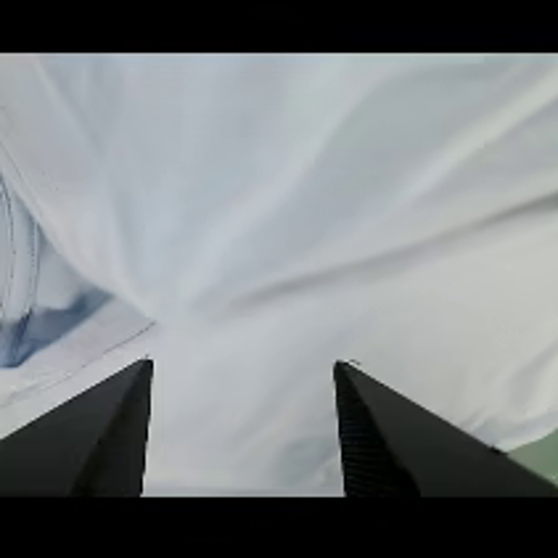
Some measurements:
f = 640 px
<question>Say whether the spot at pixel x=46, y=342 sits closer to the lens than the spot at pixel x=477, y=218 does. (Y/N)</question>
<answer>Y</answer>
<question>What distance separates the spot at pixel x=43, y=408 from the spot at pixel x=360, y=96?</question>
<answer>roughly 19.3 cm</answer>
<question>Looking at this photo, what's the depth of the spot at pixel x=360, y=96?</question>
<answer>Roughly 26.7 cm from the viewpoint.</answer>
<question>Which is closest to the camera between the spot at pixel x=33, y=220 and the spot at pixel x=43, y=408?</question>
<answer>Closer: the spot at pixel x=33, y=220</answer>
